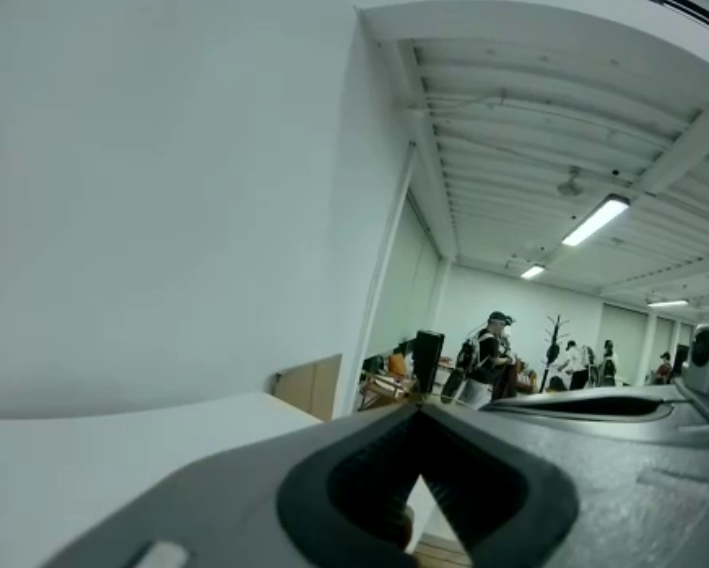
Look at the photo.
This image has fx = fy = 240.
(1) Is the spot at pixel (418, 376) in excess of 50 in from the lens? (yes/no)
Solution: Yes.
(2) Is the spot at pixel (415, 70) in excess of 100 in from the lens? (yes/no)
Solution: No.
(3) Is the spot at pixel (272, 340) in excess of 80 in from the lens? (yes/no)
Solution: No.
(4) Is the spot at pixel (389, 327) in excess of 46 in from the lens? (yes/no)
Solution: Yes.
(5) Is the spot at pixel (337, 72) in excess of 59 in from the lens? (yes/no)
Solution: No.
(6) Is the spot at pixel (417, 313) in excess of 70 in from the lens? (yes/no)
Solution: Yes.
